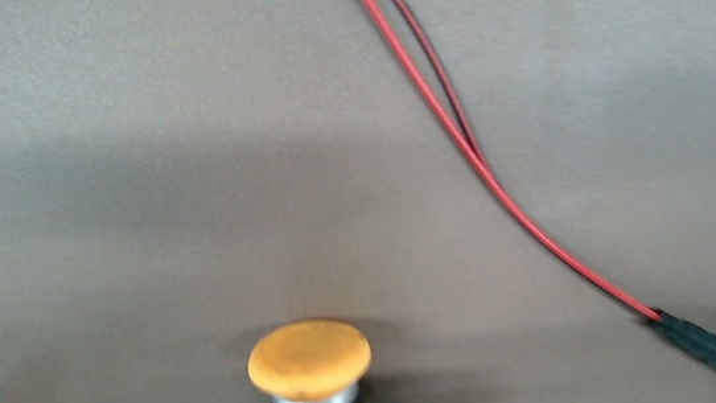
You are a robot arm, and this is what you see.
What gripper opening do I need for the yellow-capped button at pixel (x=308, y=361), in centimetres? 3.9 cm
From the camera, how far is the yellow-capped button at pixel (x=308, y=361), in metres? 0.160 m
